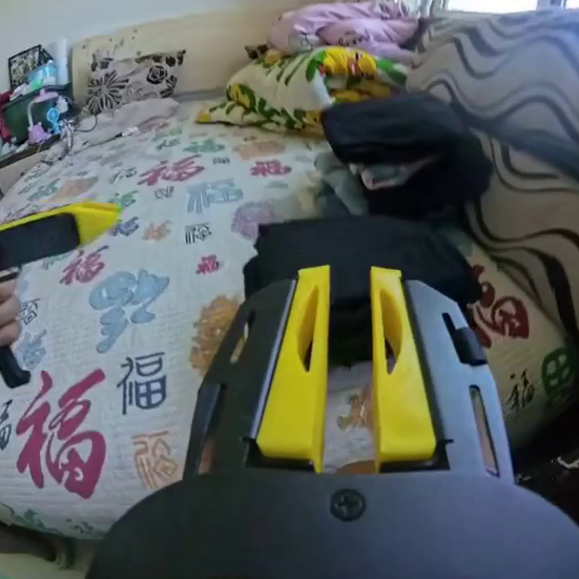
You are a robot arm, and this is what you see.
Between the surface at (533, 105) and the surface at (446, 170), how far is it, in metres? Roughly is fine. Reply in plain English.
Measured point to point, the surface at (446, 170) and the surface at (533, 105) are 0.20 metres apart.
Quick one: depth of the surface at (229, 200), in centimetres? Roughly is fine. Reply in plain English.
The estimated depth of the surface at (229, 200) from the camera is 64 centimetres.
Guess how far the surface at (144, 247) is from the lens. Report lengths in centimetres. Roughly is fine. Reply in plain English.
The estimated depth of the surface at (144, 247) from the camera is 53 centimetres.
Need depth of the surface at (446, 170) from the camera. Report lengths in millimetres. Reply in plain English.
From the viewpoint of this photo, the surface at (446, 170) is 439 millimetres away.
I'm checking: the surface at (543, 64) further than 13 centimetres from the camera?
Yes.
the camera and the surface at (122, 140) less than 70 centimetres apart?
No.
